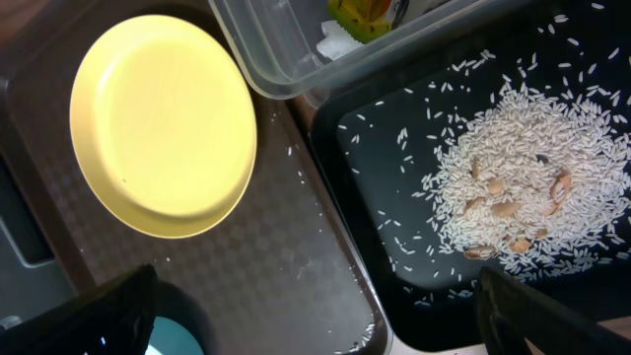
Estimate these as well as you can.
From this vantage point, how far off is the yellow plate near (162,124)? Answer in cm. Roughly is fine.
~29cm

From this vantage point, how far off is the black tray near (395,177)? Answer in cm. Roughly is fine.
~24cm

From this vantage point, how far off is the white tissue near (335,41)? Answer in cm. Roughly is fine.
~20cm

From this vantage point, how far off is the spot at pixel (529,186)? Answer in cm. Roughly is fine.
~22cm

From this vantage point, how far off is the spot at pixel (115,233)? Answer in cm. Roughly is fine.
~32cm

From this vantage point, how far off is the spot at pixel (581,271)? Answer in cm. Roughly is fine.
~22cm

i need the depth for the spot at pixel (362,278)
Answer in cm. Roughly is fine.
~26cm

